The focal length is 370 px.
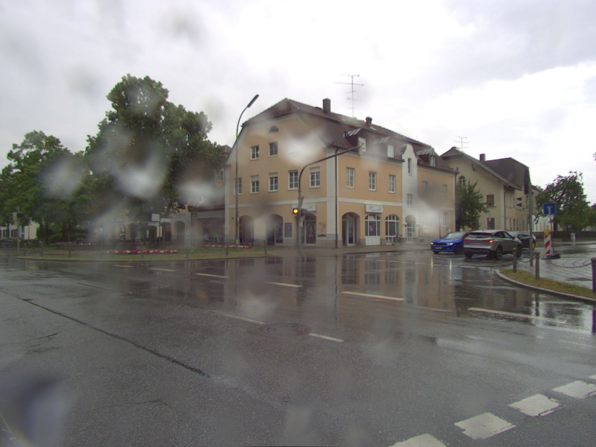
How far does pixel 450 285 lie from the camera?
4239cm

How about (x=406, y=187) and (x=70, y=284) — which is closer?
(x=70, y=284)

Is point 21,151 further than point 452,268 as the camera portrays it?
Yes

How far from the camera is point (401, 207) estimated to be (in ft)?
119

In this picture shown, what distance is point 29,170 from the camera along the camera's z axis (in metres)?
42.8

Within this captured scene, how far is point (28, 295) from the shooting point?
8.43 m

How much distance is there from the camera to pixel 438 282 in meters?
40.4

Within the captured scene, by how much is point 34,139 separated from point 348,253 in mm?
45535

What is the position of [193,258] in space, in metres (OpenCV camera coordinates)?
(-6.28, 2.07, 22.34)

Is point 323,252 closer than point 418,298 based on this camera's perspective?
Yes

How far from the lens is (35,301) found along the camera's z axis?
25.4ft

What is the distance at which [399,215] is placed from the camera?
35.8 meters

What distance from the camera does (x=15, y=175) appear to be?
42.8 metres

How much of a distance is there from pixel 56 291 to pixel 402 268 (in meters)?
31.3

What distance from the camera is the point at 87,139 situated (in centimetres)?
2894

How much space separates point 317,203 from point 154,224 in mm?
12774

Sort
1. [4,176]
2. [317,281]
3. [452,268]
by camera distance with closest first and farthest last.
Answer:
[452,268] → [317,281] → [4,176]

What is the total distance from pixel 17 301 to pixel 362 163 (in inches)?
1099

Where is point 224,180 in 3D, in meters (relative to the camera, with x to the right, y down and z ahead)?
(-8.70, -5.01, 43.93)

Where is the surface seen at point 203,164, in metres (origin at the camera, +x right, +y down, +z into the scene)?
(-8.50, -5.15, 33.49)

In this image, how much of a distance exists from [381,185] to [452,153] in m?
29.7

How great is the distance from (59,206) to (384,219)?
3274 centimetres

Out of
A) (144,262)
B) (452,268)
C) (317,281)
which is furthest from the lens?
(317,281)
